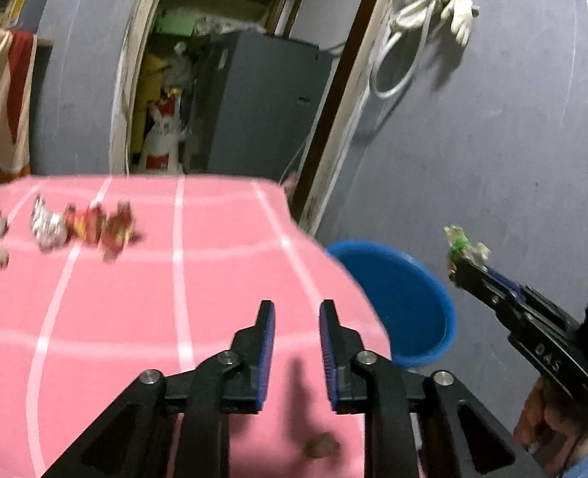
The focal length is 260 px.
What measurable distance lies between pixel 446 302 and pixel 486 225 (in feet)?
1.085

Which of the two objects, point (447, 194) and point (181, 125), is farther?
point (181, 125)

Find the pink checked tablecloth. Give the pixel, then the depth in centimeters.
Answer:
[124, 316], 14.8 centimeters

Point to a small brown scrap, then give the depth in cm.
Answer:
(320, 445), 11.8 cm

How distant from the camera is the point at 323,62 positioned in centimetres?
100.9

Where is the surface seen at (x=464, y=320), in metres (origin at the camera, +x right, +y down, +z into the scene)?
(0.504, 0.239, 0.617)

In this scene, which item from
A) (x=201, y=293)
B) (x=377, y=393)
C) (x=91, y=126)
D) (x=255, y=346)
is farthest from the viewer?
(x=91, y=126)

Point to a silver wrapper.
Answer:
(47, 224)

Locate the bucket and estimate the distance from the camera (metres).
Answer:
(401, 299), 0.504 metres

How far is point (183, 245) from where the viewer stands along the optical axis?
0.235 metres

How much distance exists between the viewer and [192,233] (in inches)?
9.94

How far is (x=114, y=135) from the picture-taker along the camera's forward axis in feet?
1.664

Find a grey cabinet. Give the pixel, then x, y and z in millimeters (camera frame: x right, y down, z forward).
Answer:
[263, 101], at (-131, -591, 995)

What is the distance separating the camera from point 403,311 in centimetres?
50.1

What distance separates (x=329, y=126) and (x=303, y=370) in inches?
34.83

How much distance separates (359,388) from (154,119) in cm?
162.8

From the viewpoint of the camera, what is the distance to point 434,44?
0.585 m

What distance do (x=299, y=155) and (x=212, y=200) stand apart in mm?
1016

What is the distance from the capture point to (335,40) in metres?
1.015

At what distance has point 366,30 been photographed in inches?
25.77

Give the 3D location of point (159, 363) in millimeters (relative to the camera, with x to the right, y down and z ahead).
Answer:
(-83, 76, 130)

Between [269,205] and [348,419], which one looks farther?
[269,205]
